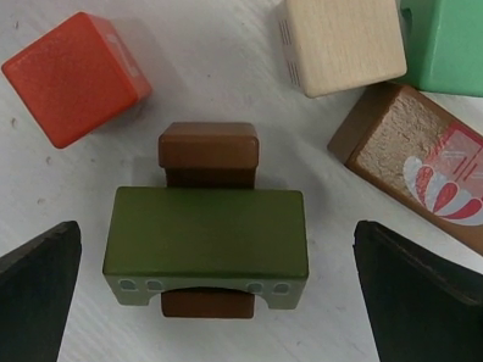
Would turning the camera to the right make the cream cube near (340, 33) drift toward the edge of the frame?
no
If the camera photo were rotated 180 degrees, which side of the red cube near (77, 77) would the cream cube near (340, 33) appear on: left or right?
left
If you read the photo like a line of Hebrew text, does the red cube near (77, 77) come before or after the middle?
after
